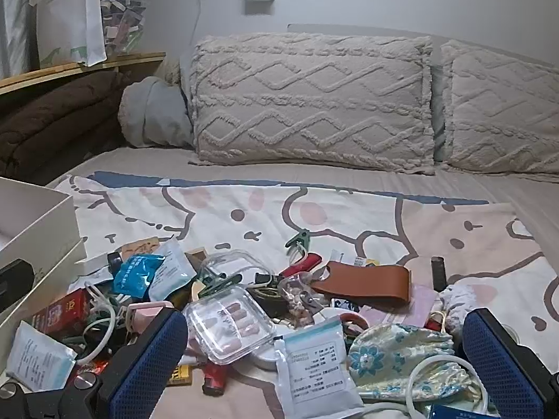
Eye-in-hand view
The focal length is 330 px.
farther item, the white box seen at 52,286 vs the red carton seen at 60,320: The white box.
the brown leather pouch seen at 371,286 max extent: 10.4 cm.
